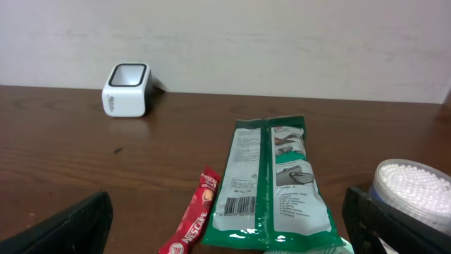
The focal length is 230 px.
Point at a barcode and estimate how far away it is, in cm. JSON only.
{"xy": [240, 205], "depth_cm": 27.1}
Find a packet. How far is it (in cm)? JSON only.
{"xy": [188, 236], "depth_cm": 25.0}
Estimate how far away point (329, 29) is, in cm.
53.4
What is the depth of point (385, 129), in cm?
48.7
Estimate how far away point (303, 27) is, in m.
0.535
